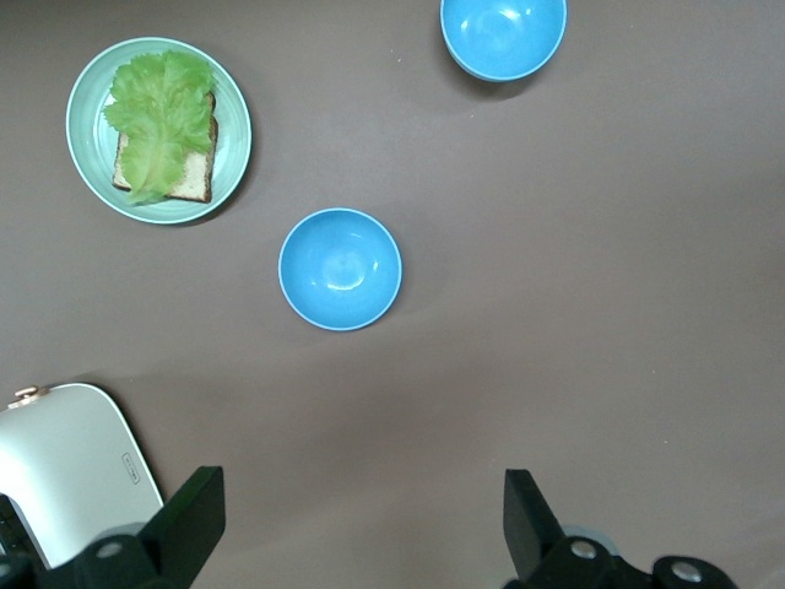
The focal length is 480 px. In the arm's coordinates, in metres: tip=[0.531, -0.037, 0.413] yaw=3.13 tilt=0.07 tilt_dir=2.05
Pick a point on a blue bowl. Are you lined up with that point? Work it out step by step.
Blue bowl: pixel (339, 263)
Spot straight below the gripper: (375, 302)
Error right in the picture: about -0.042 m
Error up in the picture: about 0.045 m
Picture right, in the arm's axes = (cos(yaw), sin(yaw)) = (cos(3.13), sin(3.13)) = (-1.000, 0.012)
Picture up, in the arm's axes = (-sin(yaw), cos(yaw)) = (-0.012, -1.000)
Move = error right * picture right + error up * picture up = -0.042 * (-1.000, 0.012) + 0.045 * (-0.012, -1.000) = (0.041, -0.046) m
New position = tip + move = (0.531, -0.037) + (0.041, -0.046) = (0.572, -0.083) m
Distance to move = sqrt(0.041^2 + (-0.046)^2) = 0.062 m
Lined up (within 0.02 m)? 0.062 >= 0.02, so no
